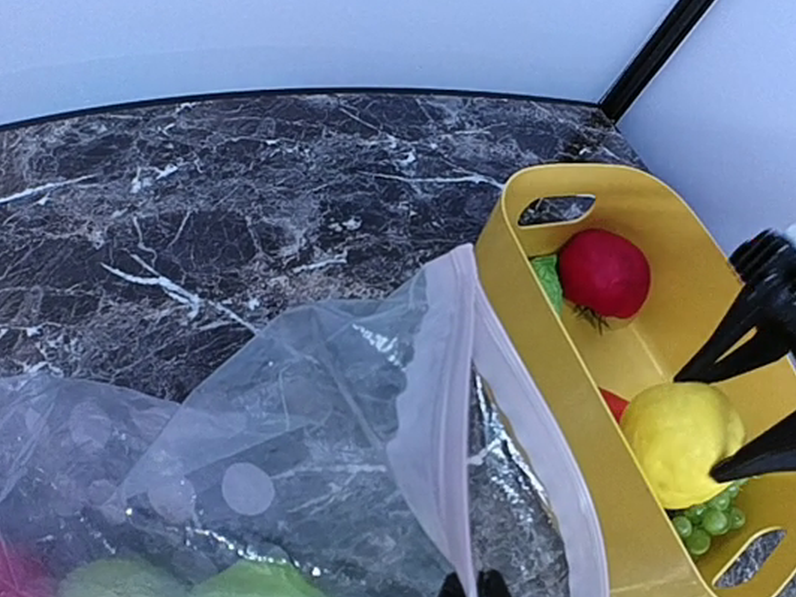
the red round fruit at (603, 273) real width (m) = 0.084
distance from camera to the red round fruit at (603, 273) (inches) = 15.8
